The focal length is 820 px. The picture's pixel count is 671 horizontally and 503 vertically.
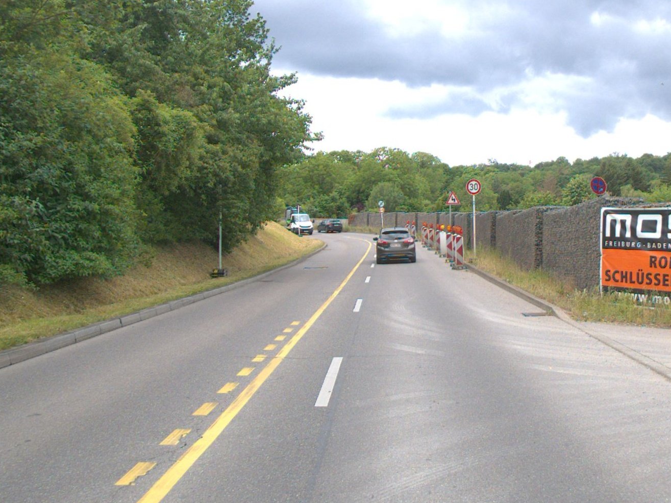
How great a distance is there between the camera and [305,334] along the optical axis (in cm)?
1281

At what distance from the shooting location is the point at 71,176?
54.4 ft

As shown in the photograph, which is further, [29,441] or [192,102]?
[192,102]

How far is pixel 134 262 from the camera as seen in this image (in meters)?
20.7

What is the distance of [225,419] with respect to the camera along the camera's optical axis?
23.1 feet

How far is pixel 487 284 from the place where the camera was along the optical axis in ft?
75.0

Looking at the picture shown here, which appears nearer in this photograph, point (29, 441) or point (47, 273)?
point (29, 441)

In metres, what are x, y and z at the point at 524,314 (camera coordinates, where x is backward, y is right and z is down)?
(-15.05, 3.50, 1.11)

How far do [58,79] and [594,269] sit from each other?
36.1 ft

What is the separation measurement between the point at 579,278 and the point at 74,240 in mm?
10346

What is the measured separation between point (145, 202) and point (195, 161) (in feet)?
8.77

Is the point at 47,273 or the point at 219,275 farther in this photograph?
the point at 219,275

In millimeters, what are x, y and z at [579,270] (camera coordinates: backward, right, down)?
(-17521, 5283, 394)

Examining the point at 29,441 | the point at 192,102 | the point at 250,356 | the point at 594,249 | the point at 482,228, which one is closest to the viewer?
the point at 29,441

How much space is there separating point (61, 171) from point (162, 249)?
11071 millimetres

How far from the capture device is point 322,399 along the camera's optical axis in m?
7.84

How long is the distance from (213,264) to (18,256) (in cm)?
1577

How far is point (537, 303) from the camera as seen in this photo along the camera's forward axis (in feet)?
54.8

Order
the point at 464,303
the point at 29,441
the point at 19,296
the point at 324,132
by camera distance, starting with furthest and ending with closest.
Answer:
the point at 324,132 > the point at 464,303 > the point at 19,296 > the point at 29,441

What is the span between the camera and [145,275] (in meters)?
21.9

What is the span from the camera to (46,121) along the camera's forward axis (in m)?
14.7

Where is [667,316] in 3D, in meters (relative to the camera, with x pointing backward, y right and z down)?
(-13.30, 5.50, 1.03)

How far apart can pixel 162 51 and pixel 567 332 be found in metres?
22.0
